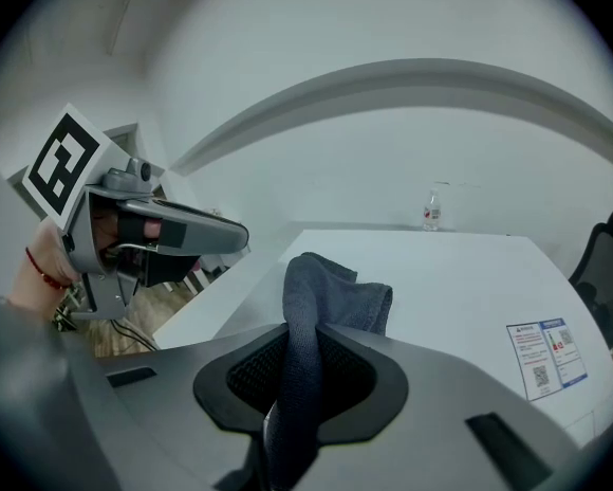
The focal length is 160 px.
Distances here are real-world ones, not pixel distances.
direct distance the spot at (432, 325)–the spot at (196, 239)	201 millimeters
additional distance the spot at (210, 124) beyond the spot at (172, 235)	741 millimeters
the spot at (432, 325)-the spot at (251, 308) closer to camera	The spot at (432, 325)
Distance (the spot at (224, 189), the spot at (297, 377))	1547 millimeters
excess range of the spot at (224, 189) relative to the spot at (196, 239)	1208 millimeters
